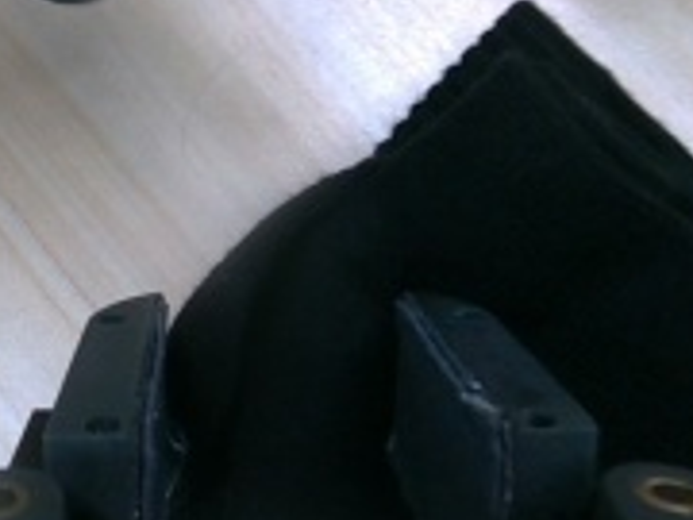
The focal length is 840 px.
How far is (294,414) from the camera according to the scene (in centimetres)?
10.5

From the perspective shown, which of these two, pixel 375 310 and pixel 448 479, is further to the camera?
pixel 375 310

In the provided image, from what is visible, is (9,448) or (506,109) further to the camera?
(9,448)

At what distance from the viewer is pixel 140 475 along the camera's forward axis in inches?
2.87

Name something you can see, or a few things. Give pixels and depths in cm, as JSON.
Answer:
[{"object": "black sock", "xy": [594, 329], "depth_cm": 10.5}]

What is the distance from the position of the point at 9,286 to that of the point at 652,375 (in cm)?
10.8

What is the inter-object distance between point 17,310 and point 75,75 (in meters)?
0.045

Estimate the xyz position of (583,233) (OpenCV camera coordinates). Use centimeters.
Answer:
(2.7, -0.3, 10.4)

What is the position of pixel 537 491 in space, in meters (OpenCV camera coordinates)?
(0.016, 0.020, 0.074)

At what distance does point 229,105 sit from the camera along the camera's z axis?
0.147m

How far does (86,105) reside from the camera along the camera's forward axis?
150 mm

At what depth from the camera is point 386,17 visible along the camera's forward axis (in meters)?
0.145

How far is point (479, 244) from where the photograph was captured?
0.108 m

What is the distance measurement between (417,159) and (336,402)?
32 mm

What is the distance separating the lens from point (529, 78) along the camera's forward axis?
0.104m

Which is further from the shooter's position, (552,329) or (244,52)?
(244,52)

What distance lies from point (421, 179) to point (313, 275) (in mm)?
18

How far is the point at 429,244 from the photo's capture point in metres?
0.110
